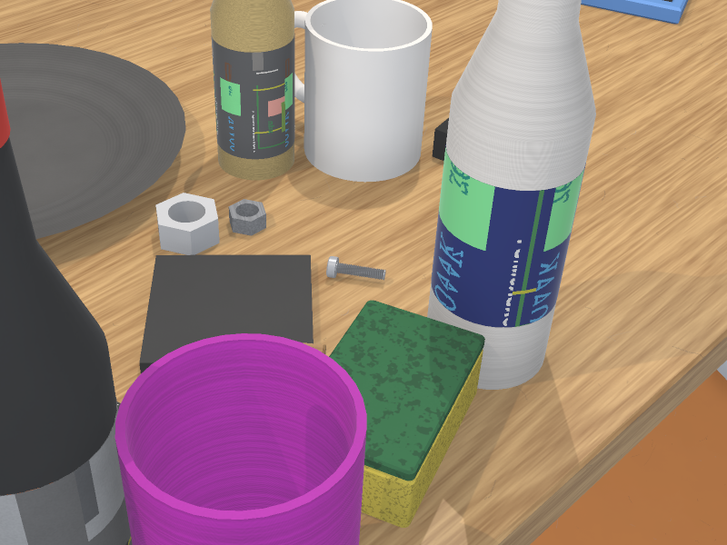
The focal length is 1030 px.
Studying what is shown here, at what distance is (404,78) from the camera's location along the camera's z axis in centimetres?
58.6

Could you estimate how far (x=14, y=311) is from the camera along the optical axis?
26.7 cm

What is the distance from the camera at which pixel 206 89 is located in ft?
2.302

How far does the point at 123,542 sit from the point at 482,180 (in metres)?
0.198

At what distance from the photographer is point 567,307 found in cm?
54.0

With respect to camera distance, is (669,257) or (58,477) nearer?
(58,477)

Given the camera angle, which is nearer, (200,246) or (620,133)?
(200,246)

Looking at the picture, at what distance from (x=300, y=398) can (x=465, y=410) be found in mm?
137

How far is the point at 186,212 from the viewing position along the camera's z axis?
0.575 m

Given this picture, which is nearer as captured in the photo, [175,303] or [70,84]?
[175,303]

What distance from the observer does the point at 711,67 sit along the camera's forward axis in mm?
759

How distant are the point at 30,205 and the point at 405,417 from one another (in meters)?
0.278

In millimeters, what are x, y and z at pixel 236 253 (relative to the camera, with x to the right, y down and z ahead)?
(-69, -10, 563)

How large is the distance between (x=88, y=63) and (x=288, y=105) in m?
0.171

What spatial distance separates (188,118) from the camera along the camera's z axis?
671 mm

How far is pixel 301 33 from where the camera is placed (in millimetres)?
774

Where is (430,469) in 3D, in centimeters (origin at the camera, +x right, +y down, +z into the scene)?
(2.8, 8.3, 43.1)
